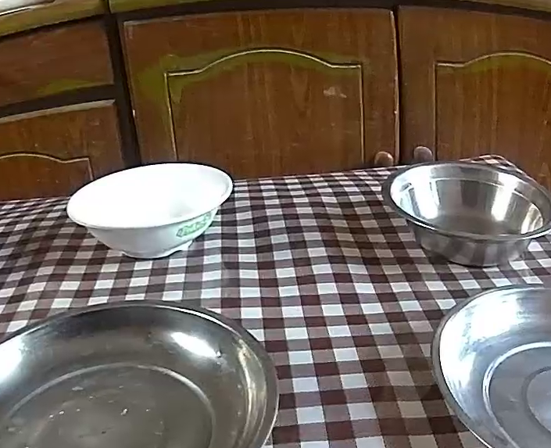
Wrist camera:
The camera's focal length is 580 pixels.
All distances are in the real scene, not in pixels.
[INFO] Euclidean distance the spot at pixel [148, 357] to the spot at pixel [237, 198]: 29.3 cm.
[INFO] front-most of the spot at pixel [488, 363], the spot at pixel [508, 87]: The spot at pixel [488, 363].
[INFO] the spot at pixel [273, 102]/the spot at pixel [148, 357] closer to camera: The spot at pixel [148, 357].
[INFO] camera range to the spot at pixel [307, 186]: 67.6 cm.
